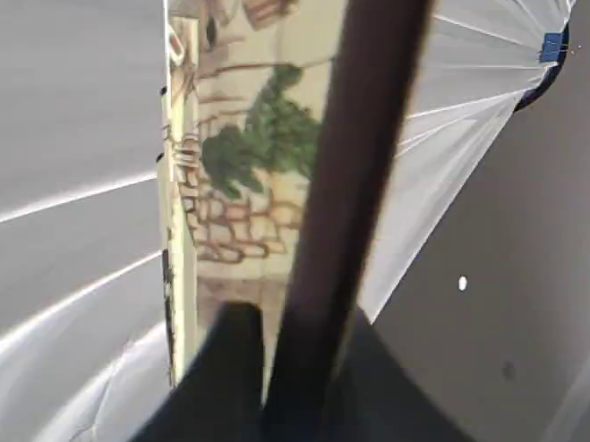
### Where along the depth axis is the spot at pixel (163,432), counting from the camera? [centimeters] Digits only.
8.1

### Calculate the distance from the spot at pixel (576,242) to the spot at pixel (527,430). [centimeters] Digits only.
98.6

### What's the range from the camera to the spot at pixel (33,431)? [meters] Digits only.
1.747

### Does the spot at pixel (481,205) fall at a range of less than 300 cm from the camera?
No.

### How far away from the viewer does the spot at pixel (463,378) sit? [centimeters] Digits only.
450.7

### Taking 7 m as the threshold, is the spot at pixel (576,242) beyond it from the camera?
No.

